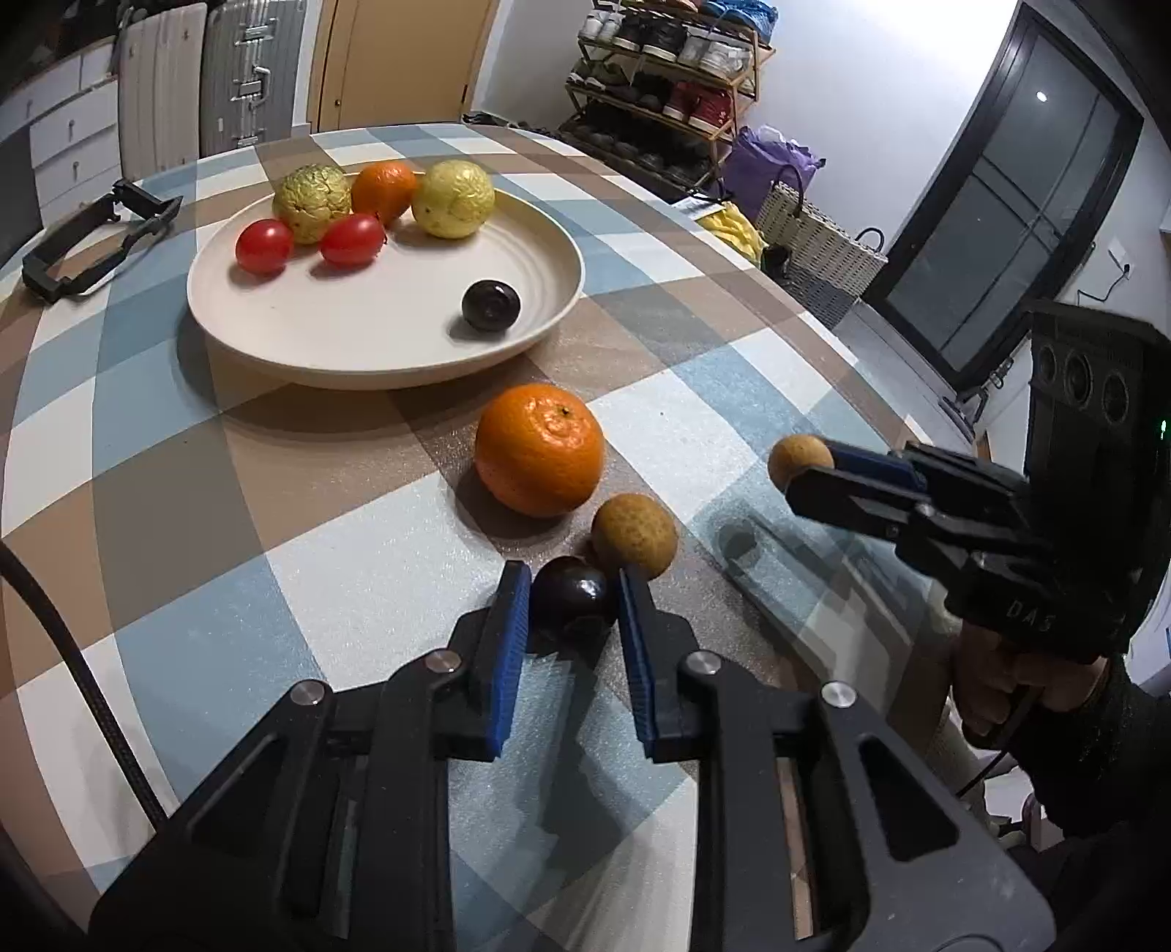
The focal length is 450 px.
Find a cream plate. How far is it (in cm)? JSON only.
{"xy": [384, 325], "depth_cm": 20.4}
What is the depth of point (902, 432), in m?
0.319
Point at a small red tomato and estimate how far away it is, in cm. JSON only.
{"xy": [266, 242], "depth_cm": 18.4}
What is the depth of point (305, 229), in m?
0.207
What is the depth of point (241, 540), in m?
0.124
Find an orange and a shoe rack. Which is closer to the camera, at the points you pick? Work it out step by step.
Orange: at (539, 458), depth ~ 14.4 cm
Shoe rack: at (741, 91), depth ~ 125.2 cm
Depths: 14.4 < 125.2
Closer to the camera: orange
